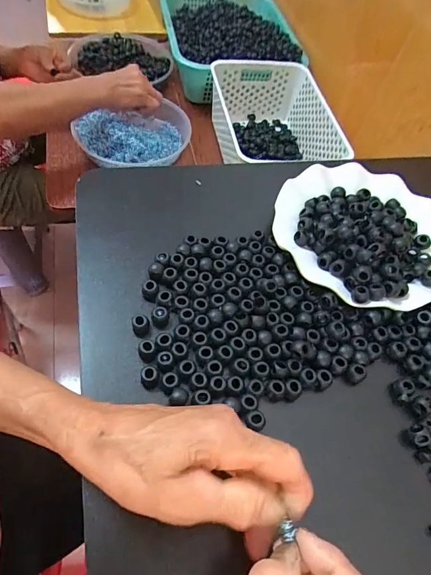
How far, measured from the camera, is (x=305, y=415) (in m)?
0.399

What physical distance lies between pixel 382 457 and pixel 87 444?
12.37 inches

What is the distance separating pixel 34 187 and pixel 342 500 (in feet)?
2.740

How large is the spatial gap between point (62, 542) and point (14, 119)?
586 mm

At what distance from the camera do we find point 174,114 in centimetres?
81.5

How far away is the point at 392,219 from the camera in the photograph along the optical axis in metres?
0.383

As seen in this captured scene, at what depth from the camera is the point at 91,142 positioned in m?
0.714

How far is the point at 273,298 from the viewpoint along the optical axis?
33.1 centimetres

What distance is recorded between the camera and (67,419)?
0.691ft

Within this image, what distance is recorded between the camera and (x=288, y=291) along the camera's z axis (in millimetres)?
338

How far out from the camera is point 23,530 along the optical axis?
40.5cm

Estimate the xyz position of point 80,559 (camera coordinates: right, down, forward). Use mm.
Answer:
(-156, 315, 413)

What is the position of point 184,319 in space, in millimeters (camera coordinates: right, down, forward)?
(-26, 27, 309)

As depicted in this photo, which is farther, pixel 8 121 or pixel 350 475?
pixel 8 121

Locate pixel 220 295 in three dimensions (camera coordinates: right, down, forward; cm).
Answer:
(0.4, 0.8, 32.7)

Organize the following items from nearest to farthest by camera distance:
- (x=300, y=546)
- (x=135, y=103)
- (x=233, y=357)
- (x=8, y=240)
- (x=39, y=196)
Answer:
1. (x=300, y=546)
2. (x=233, y=357)
3. (x=135, y=103)
4. (x=39, y=196)
5. (x=8, y=240)

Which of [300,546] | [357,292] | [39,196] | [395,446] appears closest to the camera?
[300,546]

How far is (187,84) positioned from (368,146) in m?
0.439

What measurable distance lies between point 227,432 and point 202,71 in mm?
779

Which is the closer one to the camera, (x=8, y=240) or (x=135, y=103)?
(x=135, y=103)

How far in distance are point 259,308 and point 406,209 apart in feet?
0.703

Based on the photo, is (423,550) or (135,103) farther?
(135,103)

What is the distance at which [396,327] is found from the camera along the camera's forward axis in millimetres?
333
